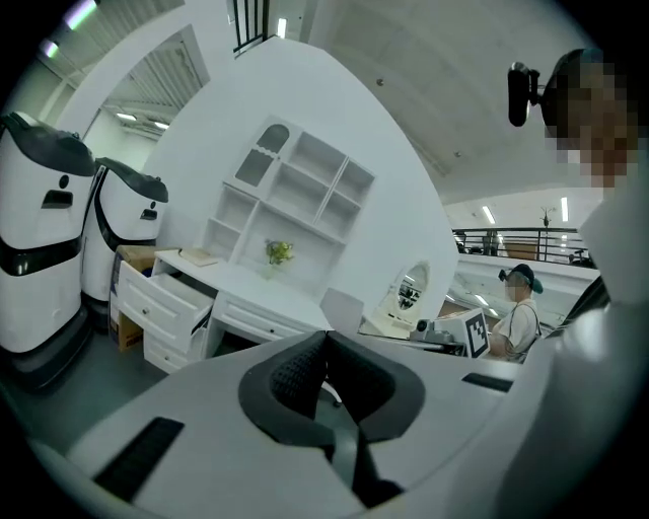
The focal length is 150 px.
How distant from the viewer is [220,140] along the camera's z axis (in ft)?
3.43

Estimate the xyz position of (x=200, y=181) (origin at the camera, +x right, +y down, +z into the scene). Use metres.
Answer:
(-1.114, -0.685, 1.053)

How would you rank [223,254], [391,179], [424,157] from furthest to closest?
[424,157] > [391,179] > [223,254]

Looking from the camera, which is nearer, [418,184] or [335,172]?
[335,172]

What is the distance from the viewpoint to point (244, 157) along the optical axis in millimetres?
917

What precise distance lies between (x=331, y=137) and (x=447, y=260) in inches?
87.59

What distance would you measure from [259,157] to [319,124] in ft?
2.66

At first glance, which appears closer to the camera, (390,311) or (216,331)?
(216,331)

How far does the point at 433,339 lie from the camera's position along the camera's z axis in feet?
0.57

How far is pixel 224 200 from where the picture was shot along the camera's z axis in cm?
101.8

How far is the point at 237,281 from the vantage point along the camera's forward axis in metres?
0.84

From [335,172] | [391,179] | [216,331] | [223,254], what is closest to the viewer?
[216,331]

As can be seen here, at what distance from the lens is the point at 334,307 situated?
1362mm

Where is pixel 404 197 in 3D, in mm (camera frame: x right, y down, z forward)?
(898, -705, 1568)

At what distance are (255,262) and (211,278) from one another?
56.5 cm

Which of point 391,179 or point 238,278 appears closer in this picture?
point 238,278

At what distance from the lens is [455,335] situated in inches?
6.06

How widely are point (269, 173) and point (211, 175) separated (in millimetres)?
630

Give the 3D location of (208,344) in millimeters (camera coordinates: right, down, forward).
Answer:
(-698, 511, 712)

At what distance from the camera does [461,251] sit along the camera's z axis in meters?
3.68

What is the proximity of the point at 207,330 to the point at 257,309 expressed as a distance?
320 millimetres

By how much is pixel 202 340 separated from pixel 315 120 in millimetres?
2020

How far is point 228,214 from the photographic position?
3.757ft
